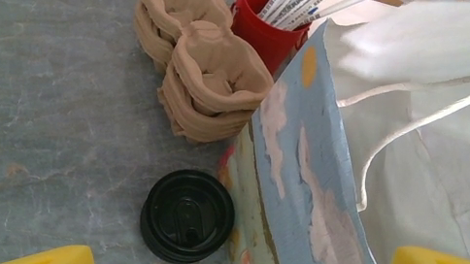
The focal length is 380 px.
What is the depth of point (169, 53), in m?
0.45
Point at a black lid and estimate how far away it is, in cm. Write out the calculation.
Position in the image: (186, 214)
Endpoints: (165, 260), (208, 174)
Span in the image = sqrt((208 - 165)^2 + (260 - 174)^2) = 96 px
Real span: about 9.5 cm
Distance = focal length * real span / span in the image = 380 * 9.5 / 96 = 37.6 cm
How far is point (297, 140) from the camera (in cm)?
27.8
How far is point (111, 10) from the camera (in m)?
0.54
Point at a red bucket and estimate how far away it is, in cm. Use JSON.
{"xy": [273, 42], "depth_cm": 48.8}
